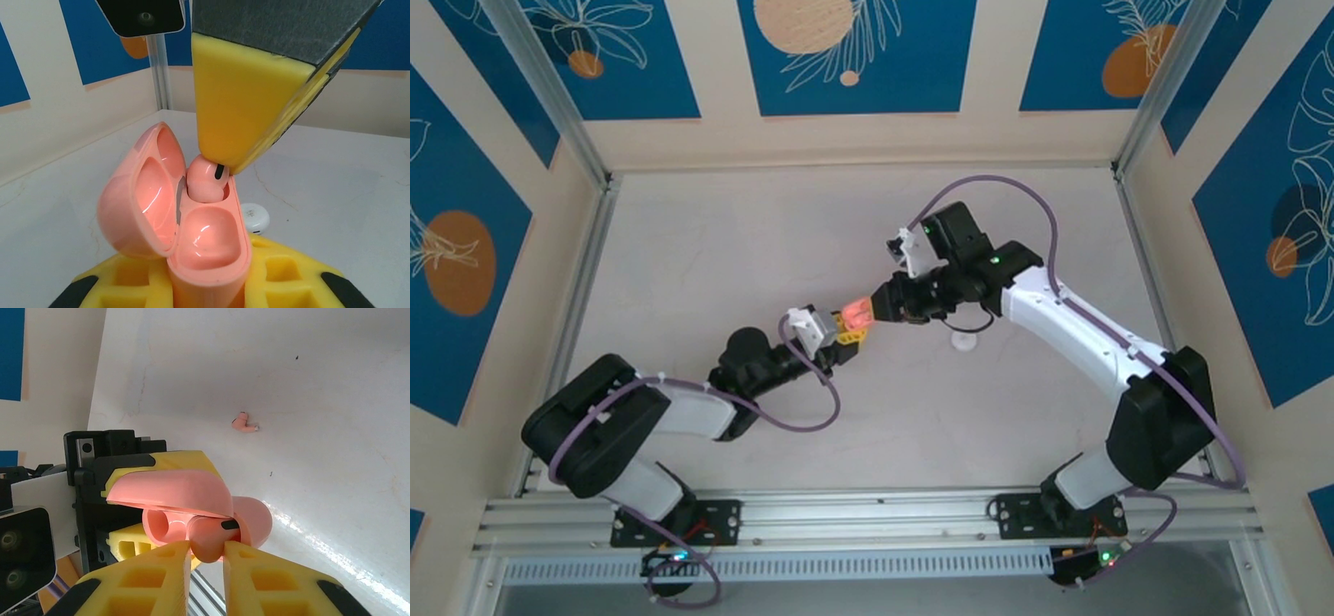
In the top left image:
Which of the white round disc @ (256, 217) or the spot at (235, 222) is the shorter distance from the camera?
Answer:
The spot at (235, 222).
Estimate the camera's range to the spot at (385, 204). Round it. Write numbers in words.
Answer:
Thirty-five centimetres.
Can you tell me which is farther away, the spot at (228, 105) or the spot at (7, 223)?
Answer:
The spot at (7, 223).
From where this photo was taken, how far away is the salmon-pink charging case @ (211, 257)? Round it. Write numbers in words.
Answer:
Seven centimetres.
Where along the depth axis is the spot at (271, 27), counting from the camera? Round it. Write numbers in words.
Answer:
Seven centimetres.
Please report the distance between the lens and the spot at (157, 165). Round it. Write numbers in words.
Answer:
Eight centimetres.
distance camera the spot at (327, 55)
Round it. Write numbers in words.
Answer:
Six centimetres.
